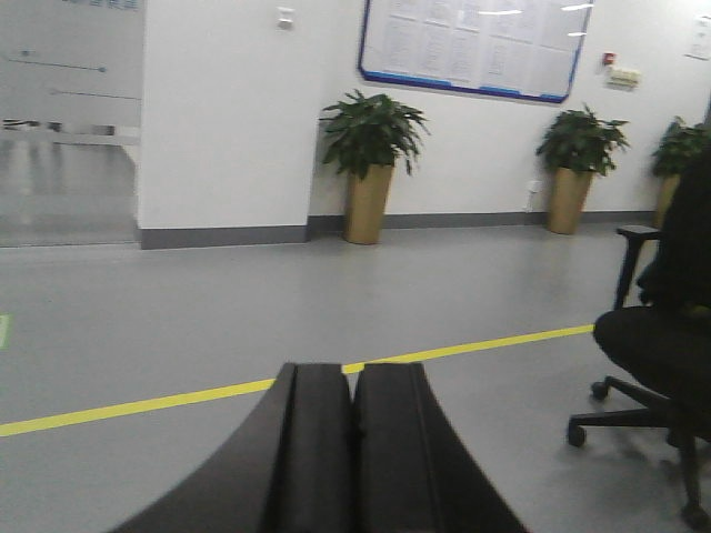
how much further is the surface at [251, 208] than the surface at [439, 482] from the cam Around 10 ft.
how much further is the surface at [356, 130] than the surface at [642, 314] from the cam Around 6 ft.
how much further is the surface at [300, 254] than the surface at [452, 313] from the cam Around 2 ft.
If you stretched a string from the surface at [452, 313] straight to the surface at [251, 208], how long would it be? Around 4 ft.
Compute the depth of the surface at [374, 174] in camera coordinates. Around 11 ft.
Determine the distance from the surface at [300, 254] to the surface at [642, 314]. Around 6 ft.
